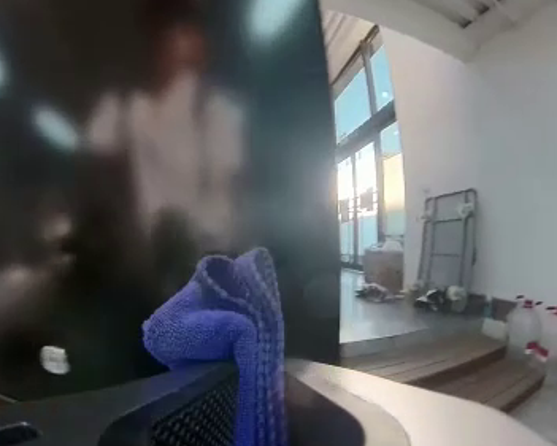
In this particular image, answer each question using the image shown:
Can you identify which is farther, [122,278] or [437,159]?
[437,159]

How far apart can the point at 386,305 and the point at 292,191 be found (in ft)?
8.402

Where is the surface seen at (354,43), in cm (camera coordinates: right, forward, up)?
(165.5, 442.9, 381.7)

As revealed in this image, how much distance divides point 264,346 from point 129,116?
0.162 m

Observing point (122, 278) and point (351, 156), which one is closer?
point (122, 278)

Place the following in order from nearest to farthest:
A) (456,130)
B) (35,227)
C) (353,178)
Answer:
(35,227), (456,130), (353,178)

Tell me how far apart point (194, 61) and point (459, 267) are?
8.499 ft

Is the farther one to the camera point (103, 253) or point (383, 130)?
point (383, 130)

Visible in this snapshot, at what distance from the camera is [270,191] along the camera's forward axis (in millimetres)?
161

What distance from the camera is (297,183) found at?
0.543 ft

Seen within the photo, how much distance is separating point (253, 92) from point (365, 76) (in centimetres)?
528.3

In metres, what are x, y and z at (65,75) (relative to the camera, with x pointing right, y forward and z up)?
(-0.155, 0.126, 0.114)

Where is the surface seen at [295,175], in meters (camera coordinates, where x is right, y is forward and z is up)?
(0.012, 0.165, 0.033)

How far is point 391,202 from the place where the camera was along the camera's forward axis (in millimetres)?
3811

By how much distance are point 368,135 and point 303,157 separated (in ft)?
16.134

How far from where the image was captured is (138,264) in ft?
0.459

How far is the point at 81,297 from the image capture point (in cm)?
12.9

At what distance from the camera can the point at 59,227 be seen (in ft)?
0.410

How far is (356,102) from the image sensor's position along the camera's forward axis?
15.523ft

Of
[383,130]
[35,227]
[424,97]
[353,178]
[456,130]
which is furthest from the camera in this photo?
[353,178]

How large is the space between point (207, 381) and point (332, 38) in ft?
19.740

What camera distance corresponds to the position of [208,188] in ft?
0.500

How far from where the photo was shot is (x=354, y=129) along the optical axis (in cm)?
487.6
